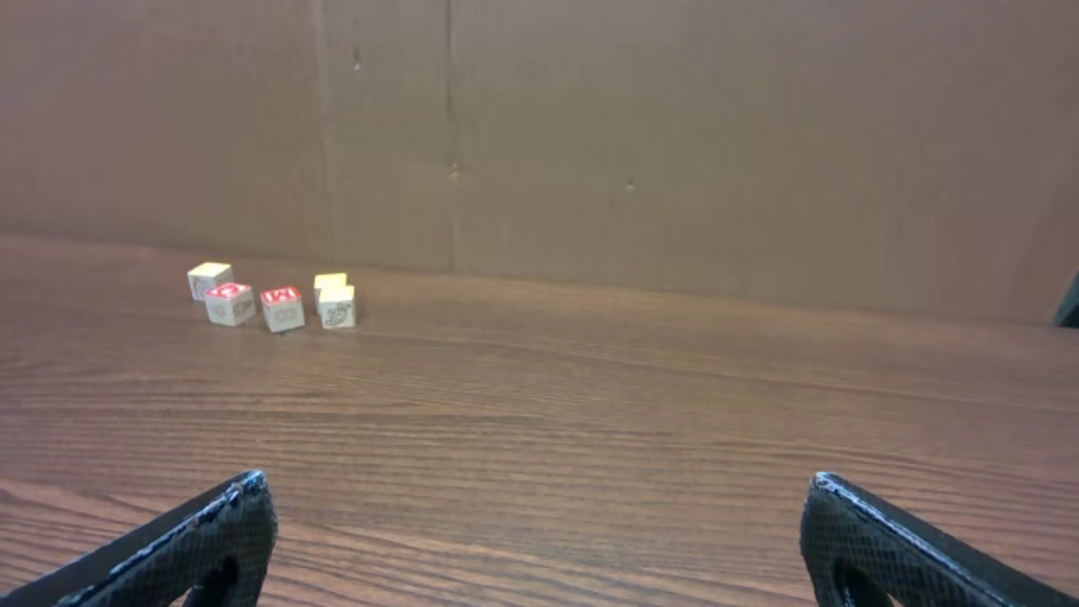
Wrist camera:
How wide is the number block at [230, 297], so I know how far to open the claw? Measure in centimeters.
4.5
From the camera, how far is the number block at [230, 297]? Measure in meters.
0.502
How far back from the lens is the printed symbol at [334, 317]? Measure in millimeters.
512
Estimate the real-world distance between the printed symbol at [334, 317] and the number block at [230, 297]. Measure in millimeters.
96
